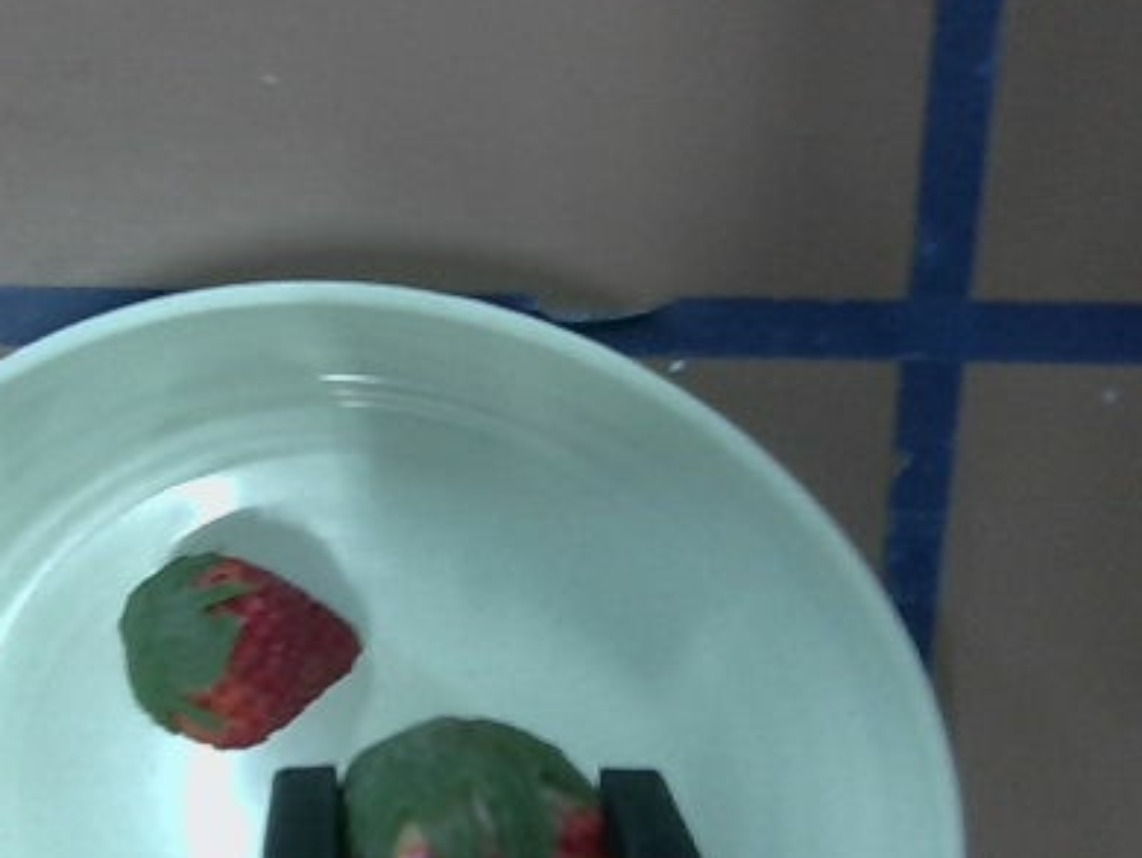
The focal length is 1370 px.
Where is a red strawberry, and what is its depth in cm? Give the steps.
Position in the image: (229, 648)
Opposite edges: (155, 575), (293, 714)
Size in the image = √((293 - 155)² + (714 - 575)²) = 196 px
Real size ≈ 3.0 cm
Distance = focal length × real size / size in the image = 1370 × 3.0 / 196 = 21.0 cm
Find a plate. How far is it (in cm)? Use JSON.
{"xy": [557, 551], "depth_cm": 22.1}
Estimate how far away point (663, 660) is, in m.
0.23
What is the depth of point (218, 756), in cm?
23.7
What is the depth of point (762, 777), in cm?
22.7
